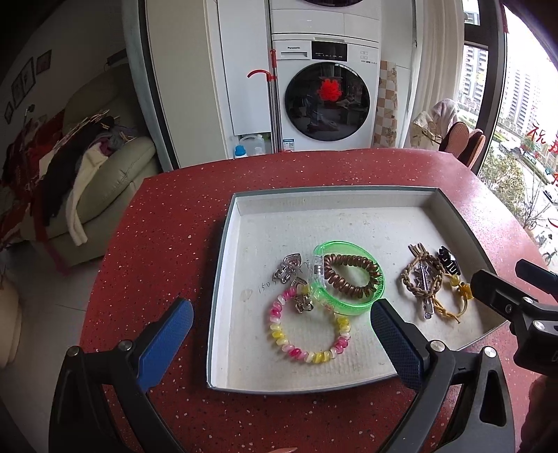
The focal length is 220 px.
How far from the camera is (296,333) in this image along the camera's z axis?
167mm

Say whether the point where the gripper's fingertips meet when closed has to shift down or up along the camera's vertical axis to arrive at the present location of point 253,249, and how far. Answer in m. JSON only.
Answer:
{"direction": "up", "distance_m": 0.022}

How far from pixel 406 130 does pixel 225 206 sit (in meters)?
1.476

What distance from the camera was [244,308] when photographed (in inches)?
7.29

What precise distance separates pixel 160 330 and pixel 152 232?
0.241 metres

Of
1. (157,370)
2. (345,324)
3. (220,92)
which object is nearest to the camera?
(157,370)

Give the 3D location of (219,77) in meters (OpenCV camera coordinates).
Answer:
(-0.302, -0.791, 0.810)

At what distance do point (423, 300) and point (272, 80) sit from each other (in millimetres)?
967

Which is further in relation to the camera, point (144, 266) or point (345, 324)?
point (144, 266)

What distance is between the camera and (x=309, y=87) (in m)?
0.932

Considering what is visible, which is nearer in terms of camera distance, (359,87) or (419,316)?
(419,316)

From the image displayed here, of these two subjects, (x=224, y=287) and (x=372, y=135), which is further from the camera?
(x=372, y=135)

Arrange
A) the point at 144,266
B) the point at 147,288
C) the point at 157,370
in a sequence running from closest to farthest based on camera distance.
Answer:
the point at 157,370 → the point at 147,288 → the point at 144,266

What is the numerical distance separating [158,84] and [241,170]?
2.462ft

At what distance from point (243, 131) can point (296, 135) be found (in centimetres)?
31.1

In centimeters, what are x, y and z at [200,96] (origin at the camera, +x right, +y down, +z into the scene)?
(-33.9, -59.1, 70.9)

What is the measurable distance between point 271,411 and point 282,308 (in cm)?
9.2

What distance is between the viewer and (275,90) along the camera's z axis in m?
0.800

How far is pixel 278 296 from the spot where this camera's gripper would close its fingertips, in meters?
0.052

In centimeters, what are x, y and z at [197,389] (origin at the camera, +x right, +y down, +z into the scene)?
(-6.9, 12.6, 13.6)

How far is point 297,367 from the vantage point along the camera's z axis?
0.148 m

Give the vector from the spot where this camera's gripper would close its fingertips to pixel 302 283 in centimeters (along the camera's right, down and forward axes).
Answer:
(2.0, 0.6, 6.1)

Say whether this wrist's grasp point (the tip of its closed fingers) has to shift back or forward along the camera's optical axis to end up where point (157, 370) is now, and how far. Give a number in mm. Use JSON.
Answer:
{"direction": "back", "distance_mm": 67}

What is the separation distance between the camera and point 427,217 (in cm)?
25.3

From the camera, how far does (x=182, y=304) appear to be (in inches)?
3.83

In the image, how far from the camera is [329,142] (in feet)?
3.889

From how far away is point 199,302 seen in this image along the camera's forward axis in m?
0.194
